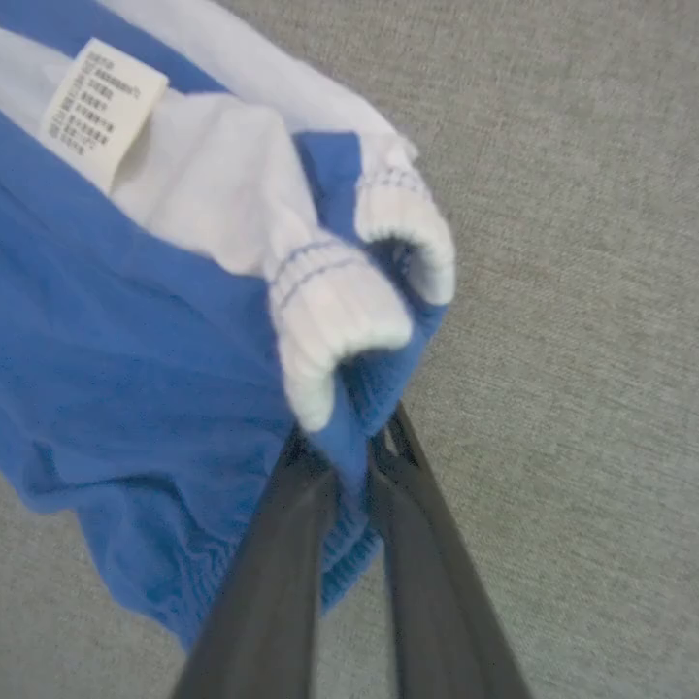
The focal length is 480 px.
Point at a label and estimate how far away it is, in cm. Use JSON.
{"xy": [102, 110], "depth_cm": 10.4}
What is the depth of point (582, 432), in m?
0.117
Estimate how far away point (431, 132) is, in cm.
12.2
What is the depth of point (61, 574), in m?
0.146
